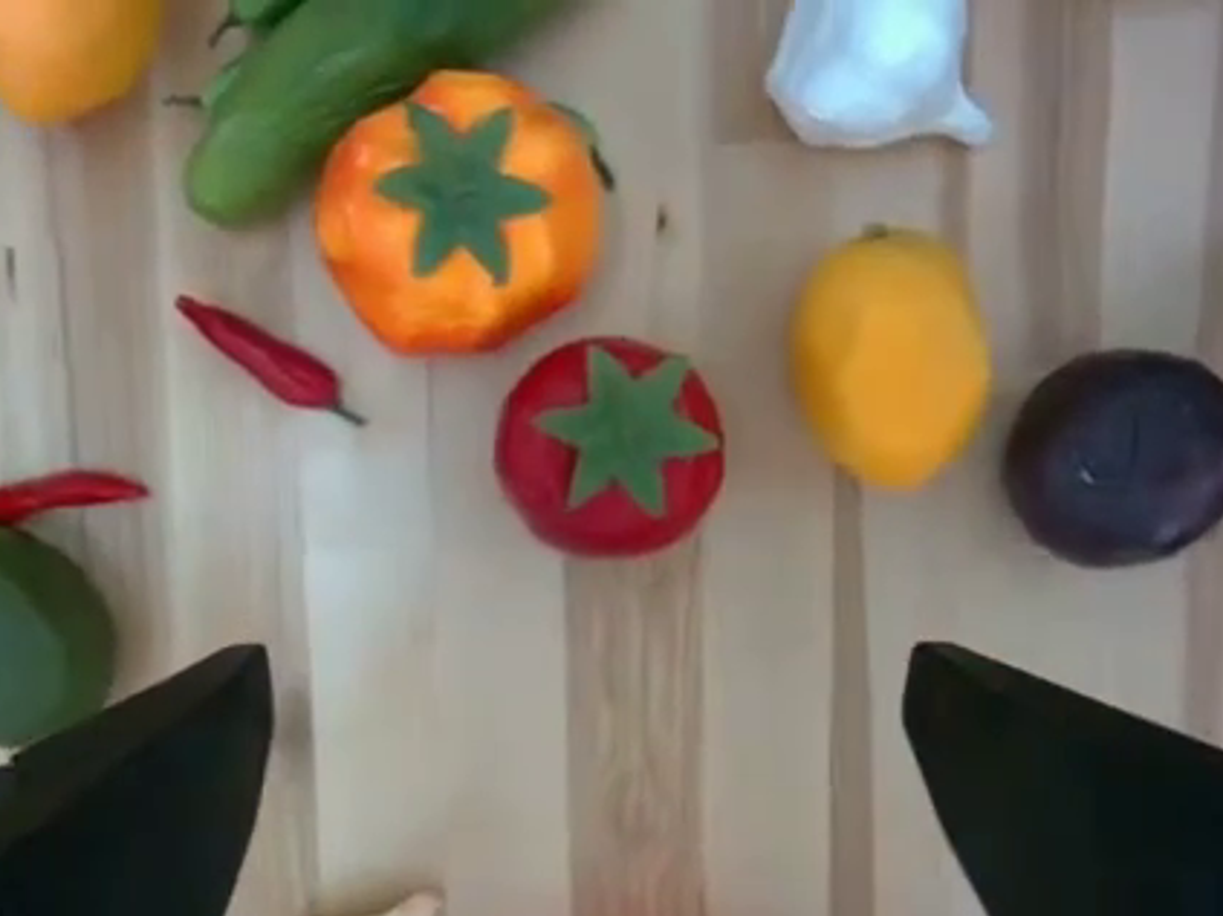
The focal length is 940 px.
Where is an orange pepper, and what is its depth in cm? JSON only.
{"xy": [458, 200], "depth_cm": 24.5}
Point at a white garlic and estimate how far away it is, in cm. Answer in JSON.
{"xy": [863, 82], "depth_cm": 25.2}
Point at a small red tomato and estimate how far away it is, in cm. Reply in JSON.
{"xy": [605, 443], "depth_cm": 24.8}
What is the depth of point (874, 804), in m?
0.322
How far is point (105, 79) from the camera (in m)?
0.272
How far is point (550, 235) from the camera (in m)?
0.250
